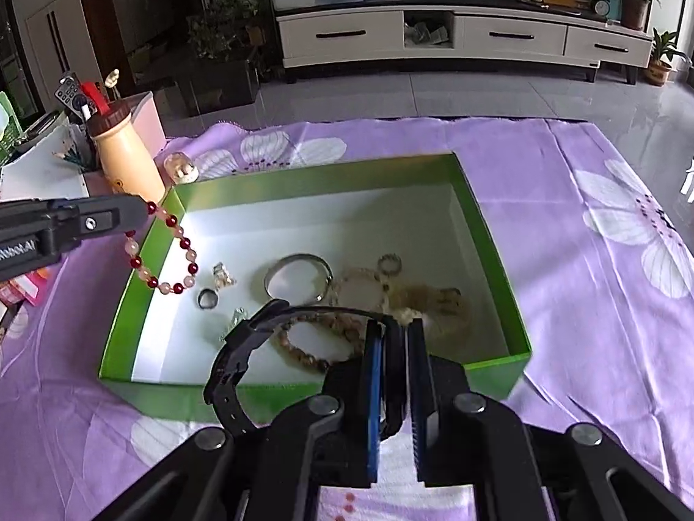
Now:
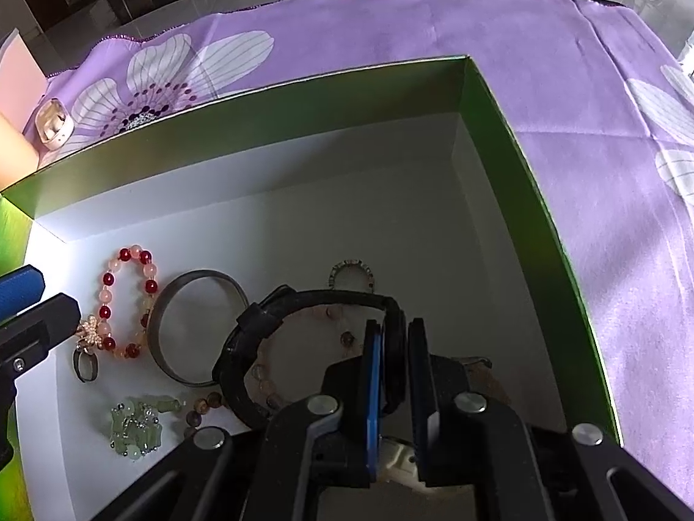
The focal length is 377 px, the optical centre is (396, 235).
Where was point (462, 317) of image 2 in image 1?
[447, 283]
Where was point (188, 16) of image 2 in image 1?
[251, 121]
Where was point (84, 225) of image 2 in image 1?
[220, 225]
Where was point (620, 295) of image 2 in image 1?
[547, 282]
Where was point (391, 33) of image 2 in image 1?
[420, 145]
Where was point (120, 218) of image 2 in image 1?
[249, 224]
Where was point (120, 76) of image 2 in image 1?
[234, 149]
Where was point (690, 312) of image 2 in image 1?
[603, 295]
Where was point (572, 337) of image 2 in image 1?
[489, 257]
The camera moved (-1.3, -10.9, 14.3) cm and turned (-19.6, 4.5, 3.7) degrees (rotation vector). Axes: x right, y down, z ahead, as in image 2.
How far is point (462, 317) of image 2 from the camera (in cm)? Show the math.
In image 1: (447, 283)
Lens distortion: small
Corrected for the turn = (447, 283) rotated by (19.6, -4.5, -3.7) degrees = (416, 150)
Disparity in y = 150 - 317 = -167 px
Pixels from centre = 150 - 235 = -85 px
Depth = (focal length * move down - pixels from centre * move ahead) / disparity = (377 * (-10.9) - (-85) * 14.3) / (-167) = (-4109.3 - (-1215.5)) / (-167) = -2893.8 / (-167) = 17.3 cm
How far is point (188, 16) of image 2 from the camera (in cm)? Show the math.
In image 1: (251, 121)
Lens distortion: too large to triangulate
Depth by eye ~ 107.3 cm
